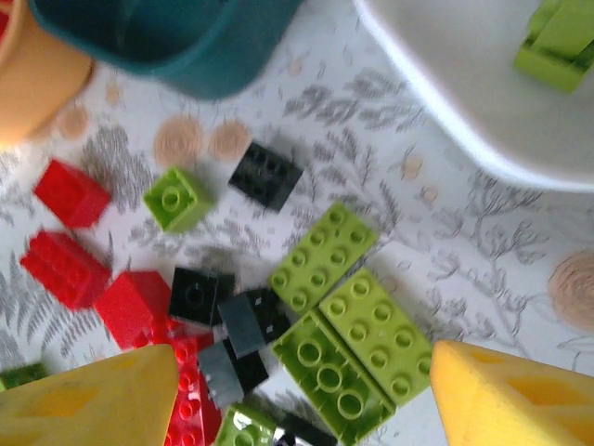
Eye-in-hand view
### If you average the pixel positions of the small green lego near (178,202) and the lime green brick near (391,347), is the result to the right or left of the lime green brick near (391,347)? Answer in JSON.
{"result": "left"}

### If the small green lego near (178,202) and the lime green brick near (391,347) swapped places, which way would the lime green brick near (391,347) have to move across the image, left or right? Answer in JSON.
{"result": "left"}

